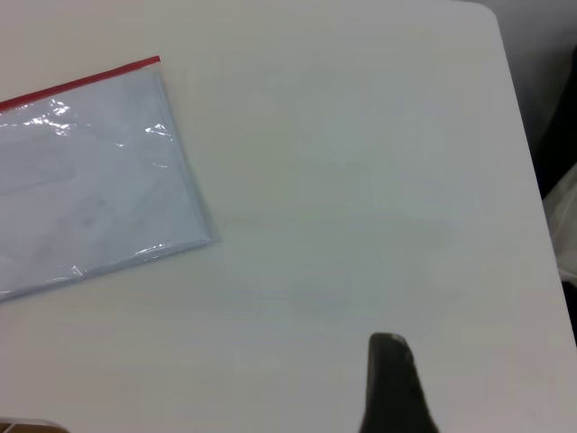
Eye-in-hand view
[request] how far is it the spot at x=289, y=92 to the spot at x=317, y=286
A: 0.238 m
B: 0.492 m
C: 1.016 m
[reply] A: 0.238 m
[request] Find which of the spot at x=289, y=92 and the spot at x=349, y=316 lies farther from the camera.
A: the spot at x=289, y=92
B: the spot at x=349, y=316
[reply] A: the spot at x=289, y=92
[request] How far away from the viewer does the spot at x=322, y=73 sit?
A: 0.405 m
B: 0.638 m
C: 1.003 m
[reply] B: 0.638 m
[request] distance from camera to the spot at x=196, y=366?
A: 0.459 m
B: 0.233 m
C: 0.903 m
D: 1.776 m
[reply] A: 0.459 m
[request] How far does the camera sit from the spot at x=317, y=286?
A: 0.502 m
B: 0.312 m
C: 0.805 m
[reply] A: 0.502 m
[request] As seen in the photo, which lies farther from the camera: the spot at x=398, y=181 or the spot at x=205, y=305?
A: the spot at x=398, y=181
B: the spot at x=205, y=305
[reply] A: the spot at x=398, y=181
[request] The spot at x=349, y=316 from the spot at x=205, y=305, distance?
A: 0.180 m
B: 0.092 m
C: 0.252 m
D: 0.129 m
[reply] D: 0.129 m
